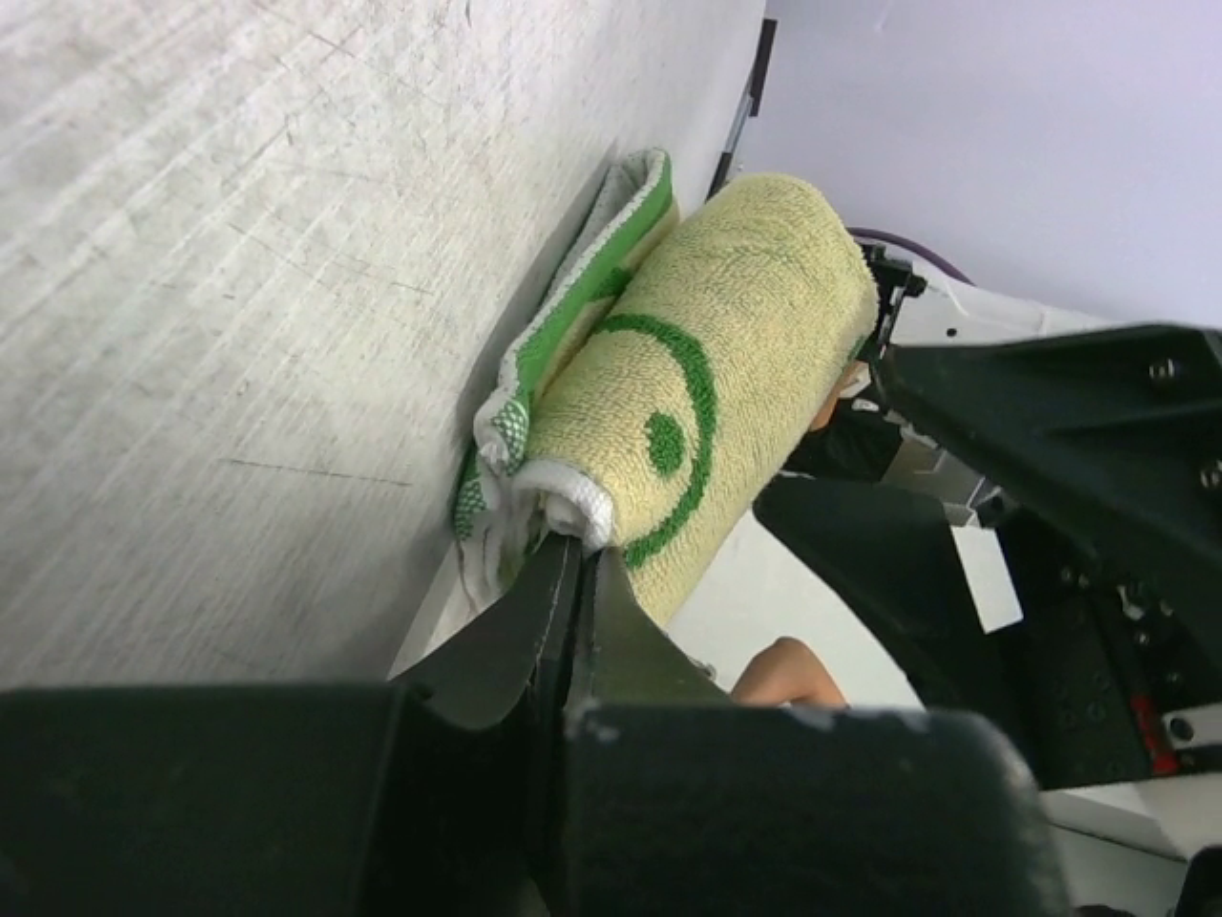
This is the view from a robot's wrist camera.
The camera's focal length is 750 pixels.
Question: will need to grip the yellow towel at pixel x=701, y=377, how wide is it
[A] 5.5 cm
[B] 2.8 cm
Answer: [A]

